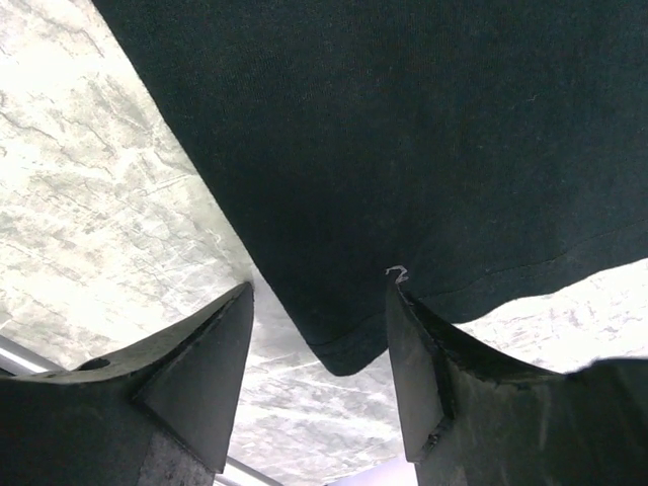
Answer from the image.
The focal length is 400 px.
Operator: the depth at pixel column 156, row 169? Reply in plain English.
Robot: Pixel column 156, row 169 is at a depth of 0.116 m.
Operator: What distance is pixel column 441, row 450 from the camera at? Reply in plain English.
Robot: The camera is separated from pixel column 441, row 450 by 0.073 m.
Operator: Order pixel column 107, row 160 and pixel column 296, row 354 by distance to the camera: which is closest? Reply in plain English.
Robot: Between pixel column 296, row 354 and pixel column 107, row 160, the nearer to the camera turns out to be pixel column 107, row 160.
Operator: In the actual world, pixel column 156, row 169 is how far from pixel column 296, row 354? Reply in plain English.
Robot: The estimated distance from pixel column 296, row 354 to pixel column 156, row 169 is 0.101 m.
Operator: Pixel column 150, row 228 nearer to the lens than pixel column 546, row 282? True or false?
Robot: true
